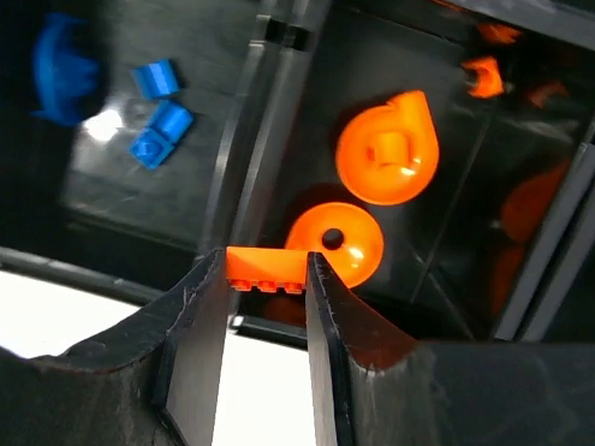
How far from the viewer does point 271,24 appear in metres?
0.152

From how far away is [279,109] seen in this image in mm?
160

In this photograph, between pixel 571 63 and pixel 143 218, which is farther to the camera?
pixel 143 218

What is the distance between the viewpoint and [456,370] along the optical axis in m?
0.033

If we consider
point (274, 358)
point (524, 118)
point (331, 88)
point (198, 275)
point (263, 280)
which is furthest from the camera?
point (274, 358)

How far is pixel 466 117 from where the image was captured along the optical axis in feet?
0.786

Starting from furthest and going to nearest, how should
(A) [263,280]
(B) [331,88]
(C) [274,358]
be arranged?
1. (C) [274,358]
2. (B) [331,88]
3. (A) [263,280]

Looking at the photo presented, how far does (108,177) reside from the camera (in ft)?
0.806

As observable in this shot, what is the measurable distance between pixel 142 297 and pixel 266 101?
118 mm

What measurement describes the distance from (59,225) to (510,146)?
22.7 cm

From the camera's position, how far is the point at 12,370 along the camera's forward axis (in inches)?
1.51

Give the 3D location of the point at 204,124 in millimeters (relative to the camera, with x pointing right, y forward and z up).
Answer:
(-48, 239, 51)

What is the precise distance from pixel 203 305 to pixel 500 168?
17.4 cm

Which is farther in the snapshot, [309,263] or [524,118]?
[524,118]

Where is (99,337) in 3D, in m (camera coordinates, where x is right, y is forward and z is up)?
(-0.034, 0.081, -0.020)

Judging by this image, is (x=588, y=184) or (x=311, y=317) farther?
(x=588, y=184)

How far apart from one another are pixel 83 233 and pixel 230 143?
12.3 centimetres

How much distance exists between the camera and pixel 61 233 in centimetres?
23.7

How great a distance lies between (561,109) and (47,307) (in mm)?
277

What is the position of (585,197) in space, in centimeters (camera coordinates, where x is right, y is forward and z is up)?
(10.6, 17.5, 0.9)

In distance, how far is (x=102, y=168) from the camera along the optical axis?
244 millimetres

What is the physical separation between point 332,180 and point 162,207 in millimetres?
92

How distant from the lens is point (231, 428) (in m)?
0.298
